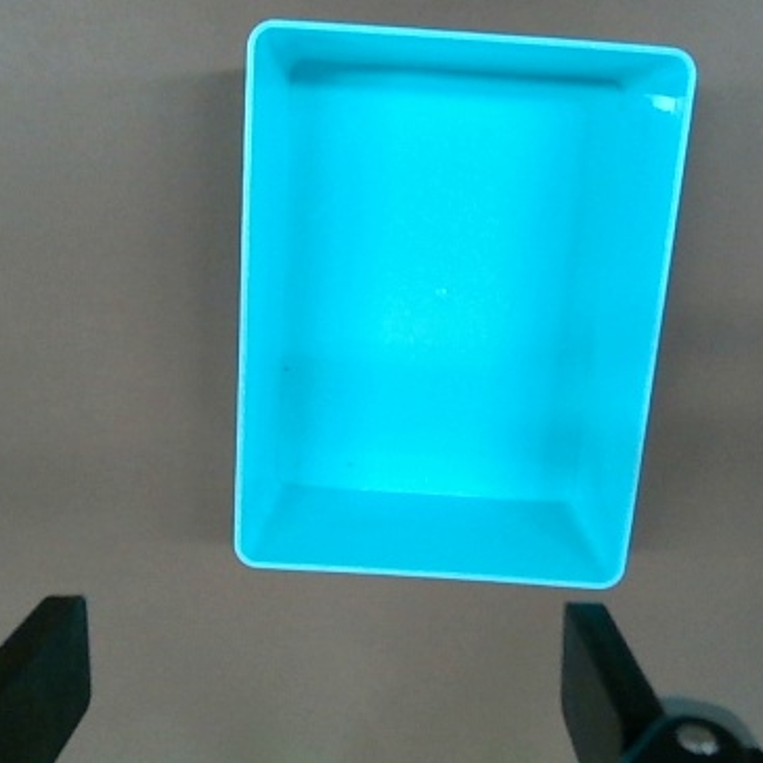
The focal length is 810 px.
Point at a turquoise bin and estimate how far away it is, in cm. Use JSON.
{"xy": [462, 195], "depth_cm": 53.4}
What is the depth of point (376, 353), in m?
0.557
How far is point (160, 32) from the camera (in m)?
0.516
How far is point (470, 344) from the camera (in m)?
0.555
